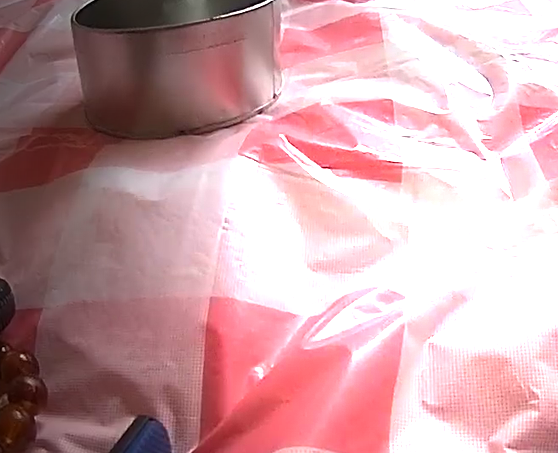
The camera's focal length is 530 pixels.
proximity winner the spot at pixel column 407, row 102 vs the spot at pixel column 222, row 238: the spot at pixel column 222, row 238
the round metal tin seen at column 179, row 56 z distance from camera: 0.196 m
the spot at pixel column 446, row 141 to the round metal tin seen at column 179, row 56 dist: 0.108 m
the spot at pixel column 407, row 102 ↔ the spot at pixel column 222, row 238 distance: 0.102 m
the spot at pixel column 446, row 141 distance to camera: 0.190 m
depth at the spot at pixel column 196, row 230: 0.164 m
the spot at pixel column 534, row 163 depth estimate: 0.172 m
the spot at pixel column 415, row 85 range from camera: 0.220 m
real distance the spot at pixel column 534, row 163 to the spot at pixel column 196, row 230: 0.120 m
